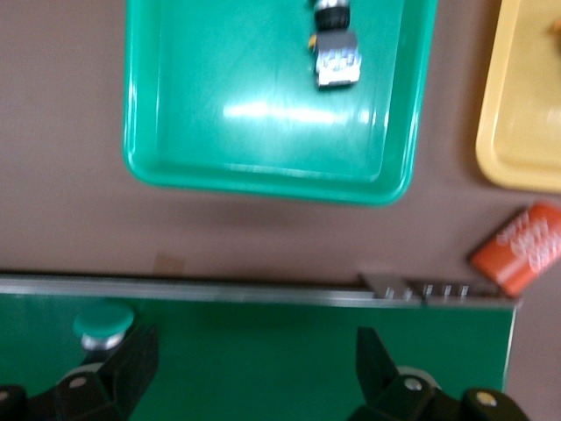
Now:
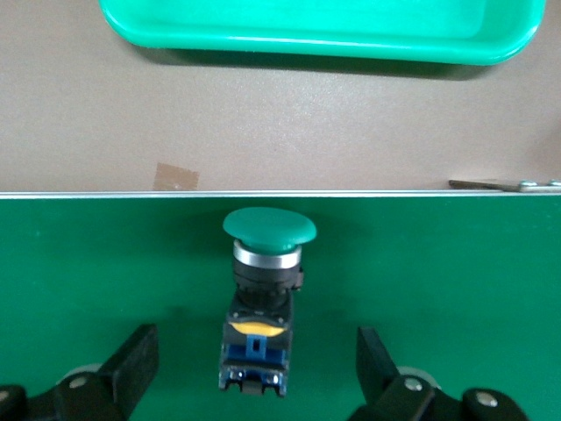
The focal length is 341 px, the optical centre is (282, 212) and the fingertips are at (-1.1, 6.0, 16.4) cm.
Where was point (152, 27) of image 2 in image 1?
[159, 172]
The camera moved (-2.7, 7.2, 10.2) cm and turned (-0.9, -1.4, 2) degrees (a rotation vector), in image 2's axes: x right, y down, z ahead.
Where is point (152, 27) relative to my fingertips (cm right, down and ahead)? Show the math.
In image 1: (159, 172)
Lens distortion: small
With the camera's turn undone = (159, 172) rotated by (0.9, 1.4, -2) degrees = (167, 171)
Parallax in y = 171 − 27 = 144 px
Pixels from centre = 171 − 212 = -41 px
Depth = (focal length × move down − pixels from centre × move ahead) ÷ parallax = (341 × 7.2 − (-41) × 10.2) ÷ 144 = (2455.2 − (-418.2)) ÷ 144 = 2873.4 ÷ 144 = 20.0 cm
Right of the camera ≈ -7.8 cm
Down from the camera ≈ -11.0 cm
Offset = (right, down, depth) − fingertips = (-7.8, -11.0, 20.0) − (-1.1, 6.0, 16.4) = (-6.7, -17.0, 3.6) cm
Would closing now pinch that exact spot? no
